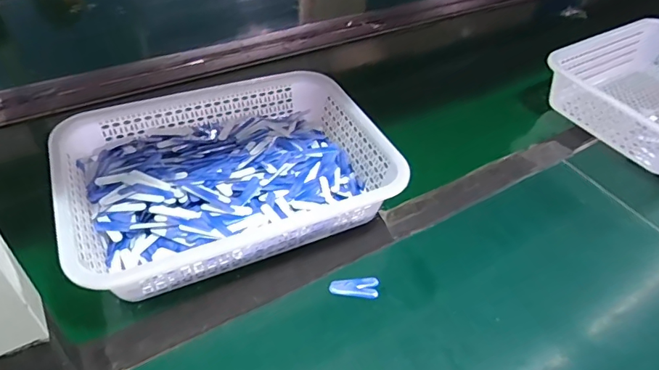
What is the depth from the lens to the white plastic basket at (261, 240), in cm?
54.9
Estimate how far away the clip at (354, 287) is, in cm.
49.2
